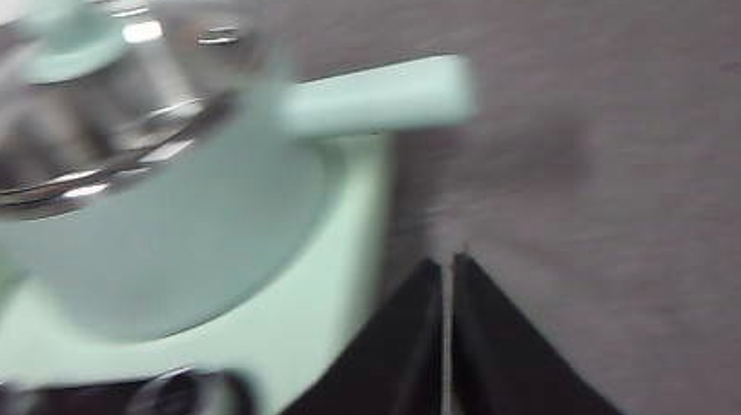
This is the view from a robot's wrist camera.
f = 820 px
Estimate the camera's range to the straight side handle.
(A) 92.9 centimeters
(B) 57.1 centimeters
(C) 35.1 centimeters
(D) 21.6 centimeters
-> C
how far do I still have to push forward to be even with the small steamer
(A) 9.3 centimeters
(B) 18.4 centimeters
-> B
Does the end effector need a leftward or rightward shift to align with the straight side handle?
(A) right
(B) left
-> B
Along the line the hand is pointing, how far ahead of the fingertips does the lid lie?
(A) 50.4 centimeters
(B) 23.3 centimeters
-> B
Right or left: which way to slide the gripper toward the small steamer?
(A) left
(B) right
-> A
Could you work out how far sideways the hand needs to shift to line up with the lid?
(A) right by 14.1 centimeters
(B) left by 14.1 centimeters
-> B
